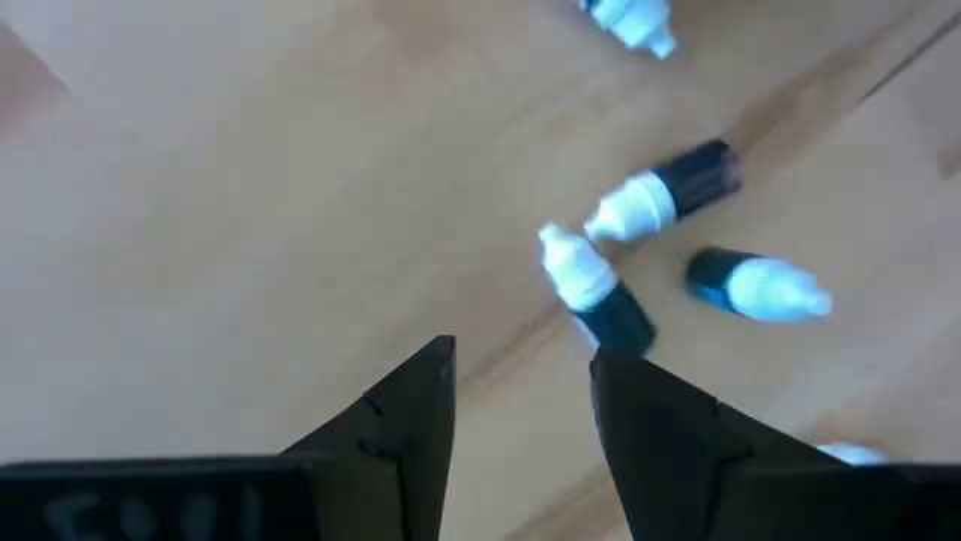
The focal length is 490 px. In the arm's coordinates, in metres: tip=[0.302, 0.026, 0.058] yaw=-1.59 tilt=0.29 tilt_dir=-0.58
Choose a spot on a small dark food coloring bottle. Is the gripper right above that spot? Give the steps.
Small dark food coloring bottle: pixel (668, 190)
Spot straight below the gripper: (504, 331)
Gap right in the image: about 0.043 m
Gap up in the image: about 0.040 m
Image right, in the arm's axes = (cos(yaw), sin(yaw)) = (cos(-1.59), sin(-1.59)) = (-0.019, -1.000)
Image up, in the arm's axes = (-sin(yaw), cos(yaw)) = (1.000, -0.019)
Move = gap right * image right + gap up * image up = 0.043 * (-0.019, -1.000) + 0.040 * (1.000, -0.019) = (0.039, -0.044) m
Target = tip + move = (0.302, 0.026) + (0.039, -0.044) = (0.341, -0.018) m
Distance to move = sqrt(0.039^2 + (-0.044)^2) = 0.059 m
Lined up (within 0.02 m)? 0.059 >= 0.02, so no
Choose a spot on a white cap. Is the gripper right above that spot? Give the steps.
White cap: pixel (578, 269)
Spot straight below the gripper: (504, 331)
Gap right in the image: about 0.020 m
Gap up in the image: about 0.018 m
Image right, in the arm's axes = (cos(yaw), sin(yaw)) = (cos(-1.59), sin(-1.59)) = (-0.019, -1.000)
Image up, in the arm's axes = (-sin(yaw), cos(yaw)) = (1.000, -0.019)
Move = gap right * image right + gap up * image up = 0.020 * (-0.019, -1.000) + 0.018 * (1.000, -0.019) = (0.018, -0.020) m
Target = tip + move = (0.302, 0.026) + (0.018, -0.020) = (0.320, 0.006) m
Distance to move = sqrt(0.018^2 + (-0.020)^2) = 0.027 m
Lined up (within 0.02 m)? 0.027 >= 0.02, so no
